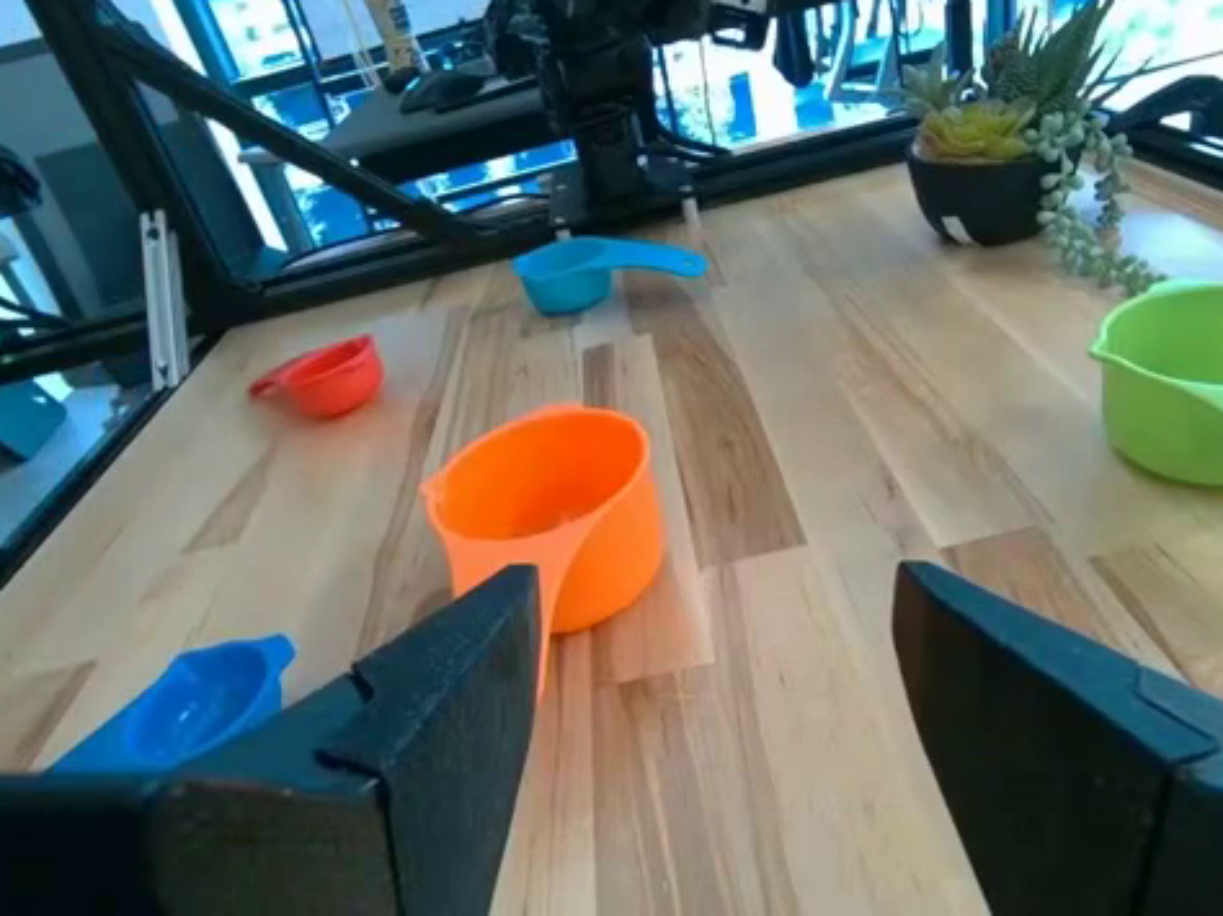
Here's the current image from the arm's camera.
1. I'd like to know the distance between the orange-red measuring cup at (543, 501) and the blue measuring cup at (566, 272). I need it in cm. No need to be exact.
About 26 cm.
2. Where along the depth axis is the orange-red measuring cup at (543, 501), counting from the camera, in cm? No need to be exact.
About 34 cm.
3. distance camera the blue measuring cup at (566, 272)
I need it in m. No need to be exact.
About 0.56 m.
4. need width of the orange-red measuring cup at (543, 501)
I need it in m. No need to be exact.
About 0.08 m.
